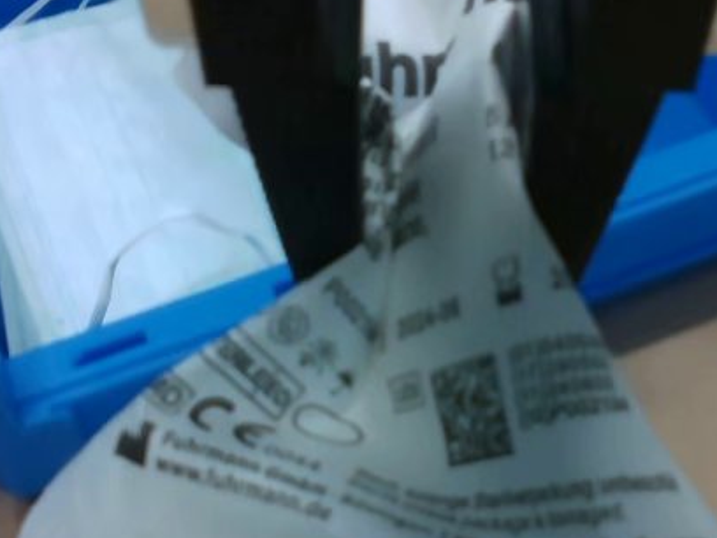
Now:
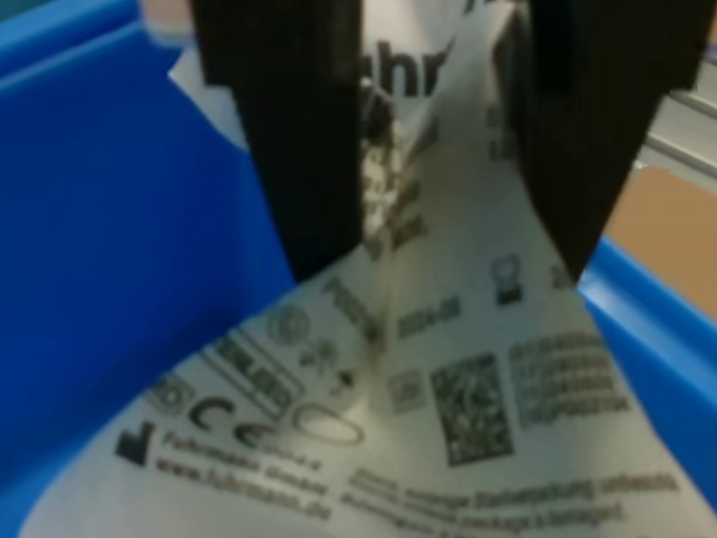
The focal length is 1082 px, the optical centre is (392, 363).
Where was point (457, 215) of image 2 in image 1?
moved
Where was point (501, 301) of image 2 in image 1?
moved
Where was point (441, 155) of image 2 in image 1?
moved
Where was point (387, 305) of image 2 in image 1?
moved
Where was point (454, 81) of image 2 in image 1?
moved
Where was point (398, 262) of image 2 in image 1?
moved
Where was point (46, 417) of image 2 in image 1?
out of view
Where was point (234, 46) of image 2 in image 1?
on the gripper
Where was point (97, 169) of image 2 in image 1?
out of view
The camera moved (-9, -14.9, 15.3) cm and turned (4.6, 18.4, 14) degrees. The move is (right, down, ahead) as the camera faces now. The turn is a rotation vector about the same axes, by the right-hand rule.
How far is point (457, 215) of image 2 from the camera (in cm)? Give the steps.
Same point in image 1: it moved, so can't triangulate
Depth by eye ≈ 10.7 cm
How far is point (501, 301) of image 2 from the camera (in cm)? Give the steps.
Same point in image 1: it moved, so can't triangulate
Depth by eye ≈ 10.1 cm
